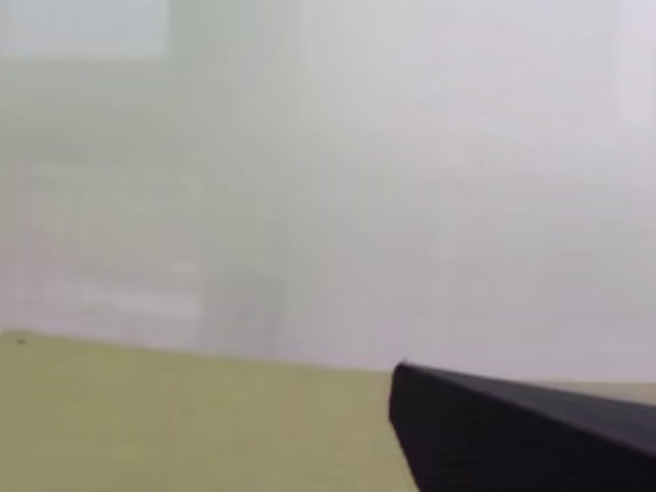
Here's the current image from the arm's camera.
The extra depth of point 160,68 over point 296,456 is 276 millimetres.
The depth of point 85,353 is 447 millimetres.
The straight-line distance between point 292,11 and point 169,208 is 222 millimetres.
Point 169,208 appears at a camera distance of 671 millimetres.
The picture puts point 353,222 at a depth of 676 millimetres.
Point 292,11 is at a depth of 626 millimetres.
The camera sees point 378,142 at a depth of 657 millimetres.
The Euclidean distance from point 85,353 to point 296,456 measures 173 millimetres.
